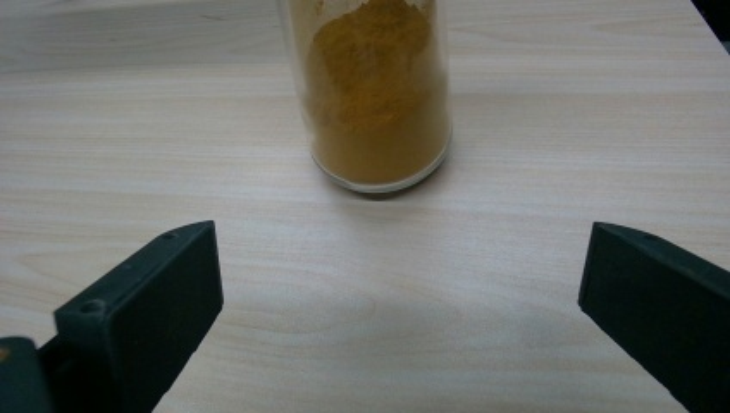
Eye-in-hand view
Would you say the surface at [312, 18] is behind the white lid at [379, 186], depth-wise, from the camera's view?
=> no
